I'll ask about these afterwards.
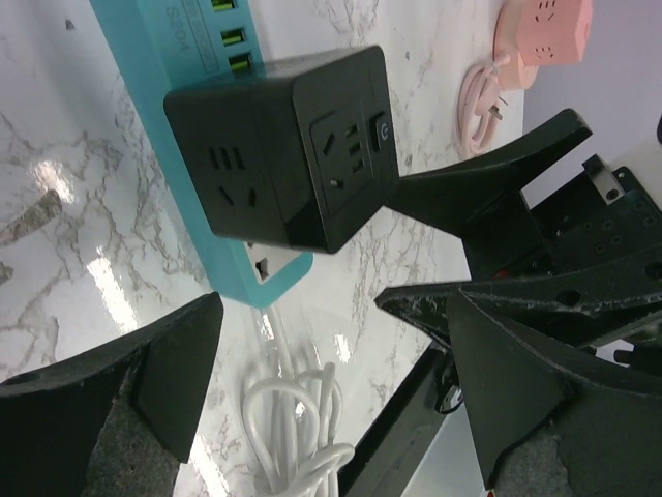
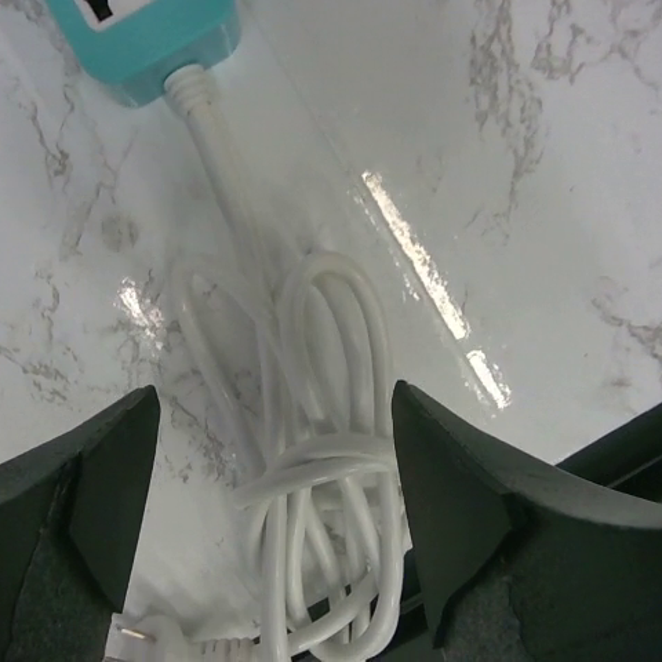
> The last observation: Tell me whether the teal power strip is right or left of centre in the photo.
Left
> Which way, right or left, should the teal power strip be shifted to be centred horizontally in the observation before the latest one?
Right
